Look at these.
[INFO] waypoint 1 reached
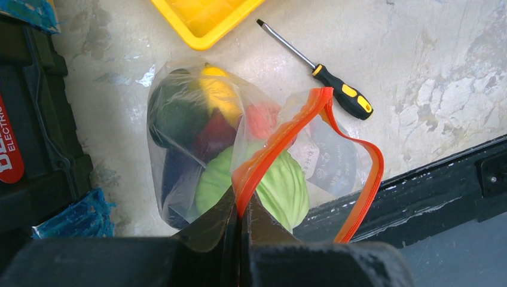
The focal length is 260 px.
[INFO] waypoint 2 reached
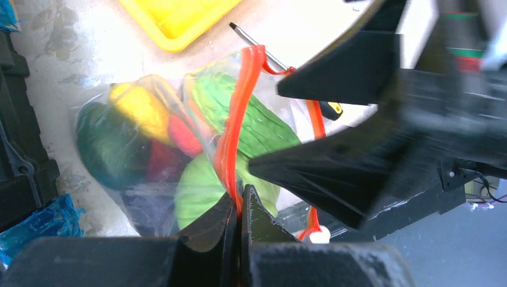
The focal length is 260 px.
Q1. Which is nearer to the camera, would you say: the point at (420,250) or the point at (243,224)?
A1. The point at (243,224).

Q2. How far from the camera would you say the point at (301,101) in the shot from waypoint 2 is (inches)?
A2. 15 inches.

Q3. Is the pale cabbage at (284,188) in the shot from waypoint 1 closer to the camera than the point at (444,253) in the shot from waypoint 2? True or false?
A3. True.

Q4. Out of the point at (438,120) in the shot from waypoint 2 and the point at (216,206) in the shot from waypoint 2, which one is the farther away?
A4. The point at (216,206) in the shot from waypoint 2.

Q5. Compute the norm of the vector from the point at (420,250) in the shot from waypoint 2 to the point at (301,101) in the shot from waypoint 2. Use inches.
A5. 15 inches.

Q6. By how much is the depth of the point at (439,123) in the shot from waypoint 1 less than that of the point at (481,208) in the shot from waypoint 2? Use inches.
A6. 4 inches.

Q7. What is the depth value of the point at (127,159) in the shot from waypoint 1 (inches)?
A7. 13 inches.

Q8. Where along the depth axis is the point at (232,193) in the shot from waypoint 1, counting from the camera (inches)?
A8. 5 inches.

